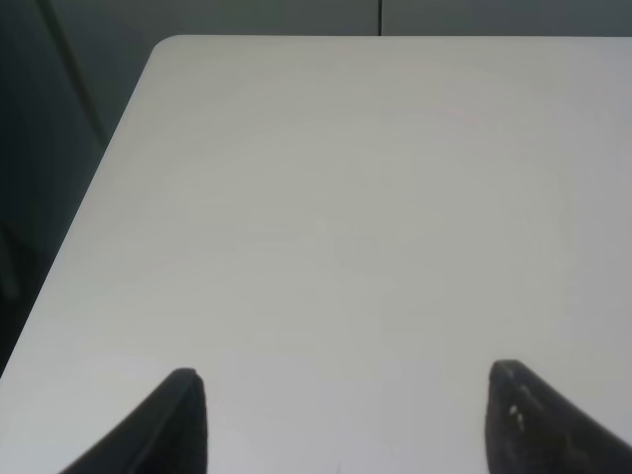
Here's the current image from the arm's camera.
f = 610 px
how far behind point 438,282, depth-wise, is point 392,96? Roughly 14.4 cm.
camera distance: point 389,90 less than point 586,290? no
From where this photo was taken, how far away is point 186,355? Point 186,355 sits about 40.6 cm away.
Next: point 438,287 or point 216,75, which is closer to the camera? Point 438,287 is the nearer one.
